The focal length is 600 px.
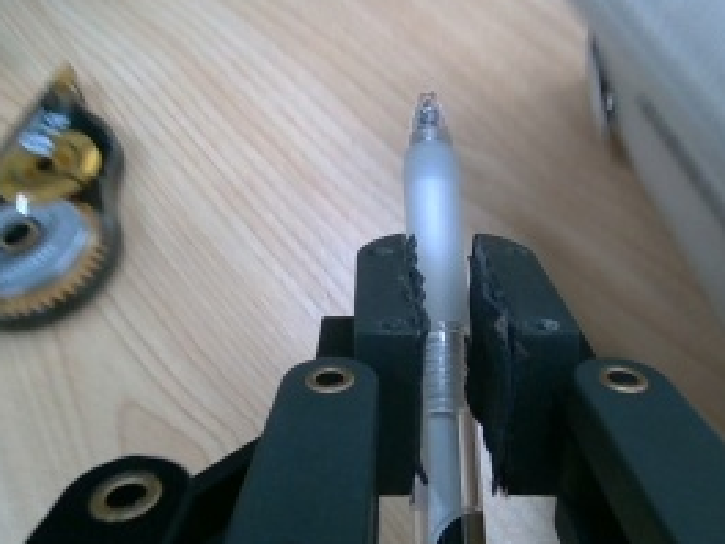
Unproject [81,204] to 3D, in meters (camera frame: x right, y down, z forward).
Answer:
(-0.083, -0.020, 0.180)

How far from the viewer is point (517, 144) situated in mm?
195

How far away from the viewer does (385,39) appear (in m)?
0.23

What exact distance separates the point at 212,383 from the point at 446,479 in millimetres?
85

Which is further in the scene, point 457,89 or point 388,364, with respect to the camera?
point 457,89

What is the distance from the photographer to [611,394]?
0.07 metres

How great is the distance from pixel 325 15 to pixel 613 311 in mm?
164

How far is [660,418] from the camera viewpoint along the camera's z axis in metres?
0.06

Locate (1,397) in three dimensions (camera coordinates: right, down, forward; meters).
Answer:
(-0.093, 0.032, 0.159)

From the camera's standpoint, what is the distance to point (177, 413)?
15.3cm

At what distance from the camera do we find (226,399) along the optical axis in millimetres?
154

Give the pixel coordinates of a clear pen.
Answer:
[435,215]

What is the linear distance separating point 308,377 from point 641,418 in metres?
0.04

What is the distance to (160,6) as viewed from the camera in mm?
252

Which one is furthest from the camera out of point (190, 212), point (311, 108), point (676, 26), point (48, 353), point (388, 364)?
point (311, 108)

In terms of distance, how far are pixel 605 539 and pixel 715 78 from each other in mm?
77

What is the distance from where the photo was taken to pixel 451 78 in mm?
215

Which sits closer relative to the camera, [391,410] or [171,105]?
[391,410]
